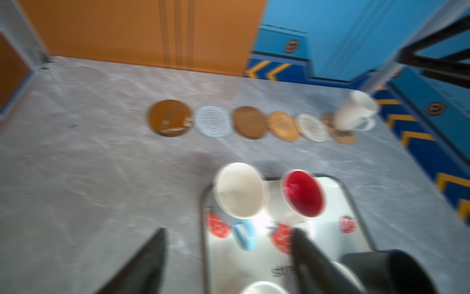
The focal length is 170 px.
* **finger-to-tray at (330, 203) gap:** 39 centimetres.
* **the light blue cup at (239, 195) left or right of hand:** Right.
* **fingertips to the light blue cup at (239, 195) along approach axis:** 19 centimetres.
